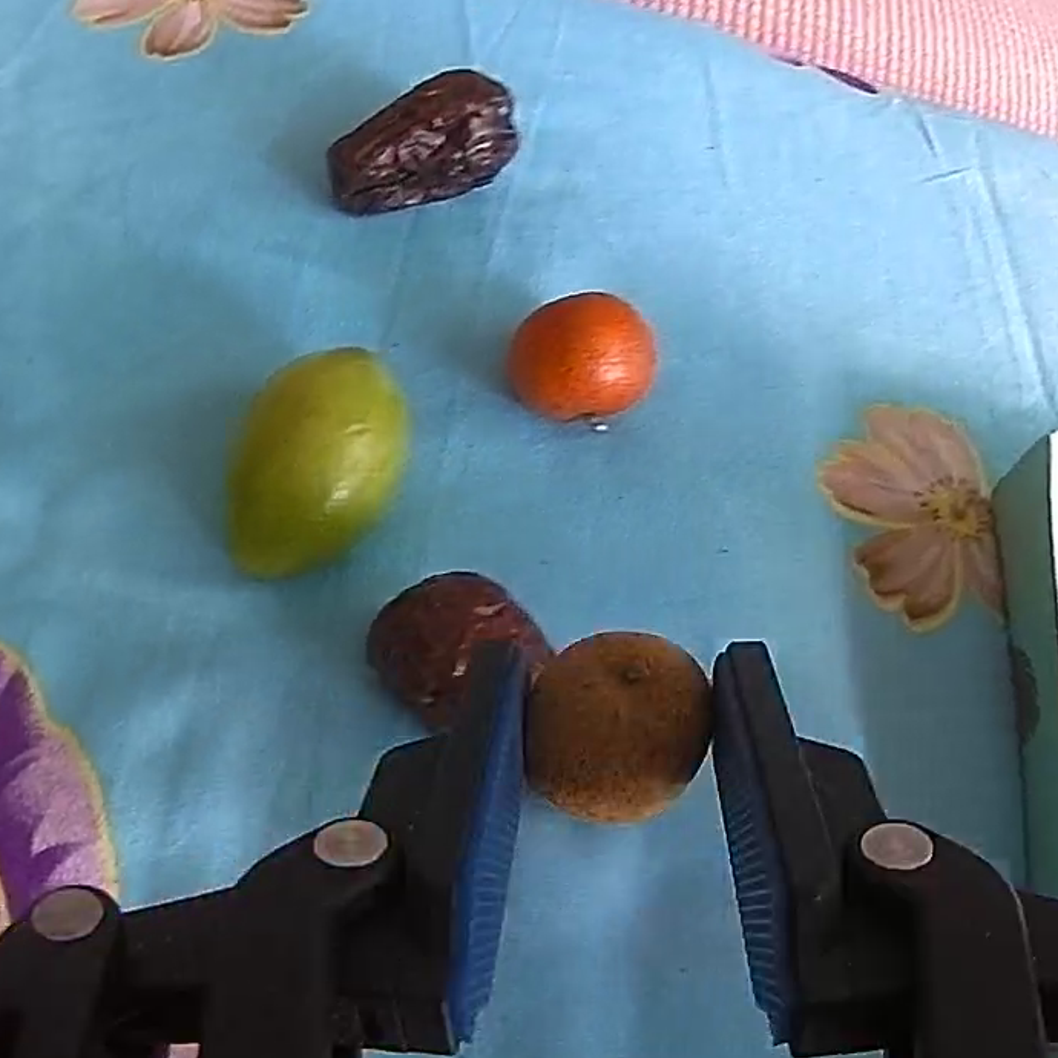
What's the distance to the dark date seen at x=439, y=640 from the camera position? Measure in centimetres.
16.3 centimetres
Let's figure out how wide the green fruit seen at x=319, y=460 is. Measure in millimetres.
37 millimetres
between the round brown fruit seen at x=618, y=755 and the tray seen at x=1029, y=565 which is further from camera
The tray
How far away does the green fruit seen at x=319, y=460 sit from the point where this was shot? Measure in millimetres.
181 millimetres
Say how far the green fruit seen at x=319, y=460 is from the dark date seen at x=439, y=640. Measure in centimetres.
4.5 centimetres
